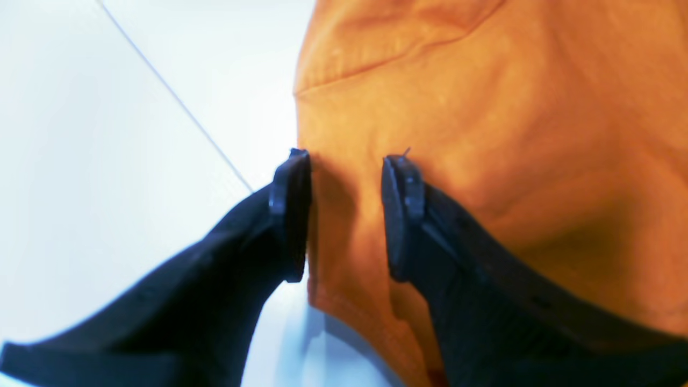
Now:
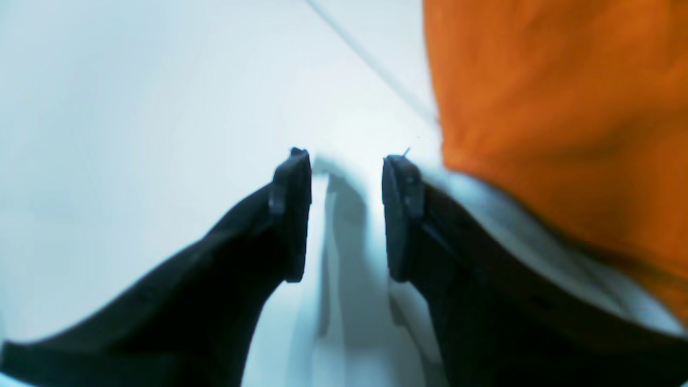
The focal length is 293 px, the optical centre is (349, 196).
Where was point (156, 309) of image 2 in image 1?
on the gripper
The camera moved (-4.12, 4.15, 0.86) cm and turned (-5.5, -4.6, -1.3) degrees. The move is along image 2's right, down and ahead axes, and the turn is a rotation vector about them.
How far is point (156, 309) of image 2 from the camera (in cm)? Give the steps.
Match in image 1: it moves with the camera, so can't triangulate
Depth by eye ≈ 5.3 cm
